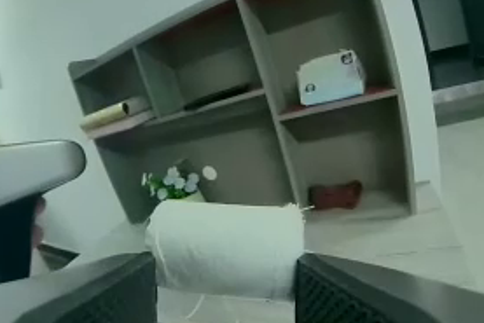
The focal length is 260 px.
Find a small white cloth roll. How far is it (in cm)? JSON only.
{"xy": [229, 247], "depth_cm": 7.7}
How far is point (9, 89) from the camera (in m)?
1.183
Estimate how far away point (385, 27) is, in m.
0.427
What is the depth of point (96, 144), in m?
0.810
